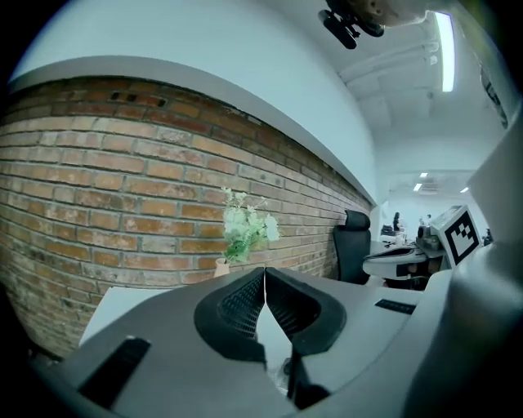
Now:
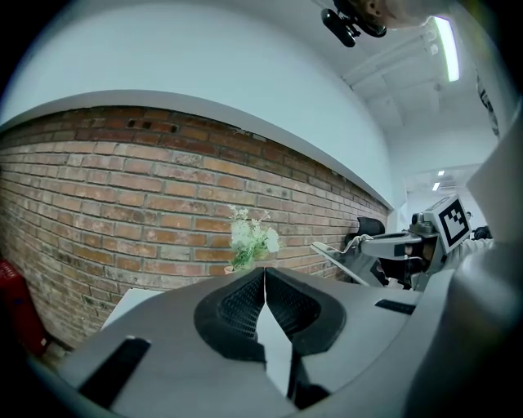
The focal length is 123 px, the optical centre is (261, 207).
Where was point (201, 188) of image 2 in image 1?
[189, 170]
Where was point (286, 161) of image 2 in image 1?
[280, 147]
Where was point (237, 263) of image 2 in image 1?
[230, 254]
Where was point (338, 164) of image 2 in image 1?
[331, 156]
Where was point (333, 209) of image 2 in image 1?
[323, 200]
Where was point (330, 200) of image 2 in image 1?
[320, 191]
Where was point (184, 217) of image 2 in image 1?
[168, 203]
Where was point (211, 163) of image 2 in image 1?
[201, 143]
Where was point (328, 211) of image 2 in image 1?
[319, 203]
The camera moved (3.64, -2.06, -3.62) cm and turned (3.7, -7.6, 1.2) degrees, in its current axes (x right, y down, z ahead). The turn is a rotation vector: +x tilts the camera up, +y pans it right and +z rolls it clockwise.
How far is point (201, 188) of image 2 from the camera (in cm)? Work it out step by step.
Match in image 1: (189, 170)
Lens distortion: too large to triangulate
Depth ≈ 42.2 cm
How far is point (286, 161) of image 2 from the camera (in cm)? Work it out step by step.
Match in image 1: (280, 147)
Lens distortion: small
Corrected for the turn = (280, 147) rotated by (-3.7, 7.6, -1.2) degrees = (295, 154)
Shift in x = 295 - 286 = 9 px, too small to triangulate
Depth ≈ 59.9 cm
